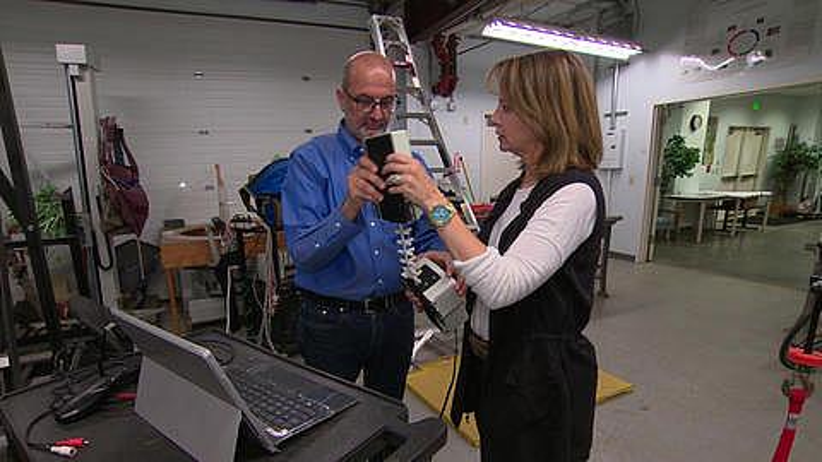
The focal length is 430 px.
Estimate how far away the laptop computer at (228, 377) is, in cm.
63.3
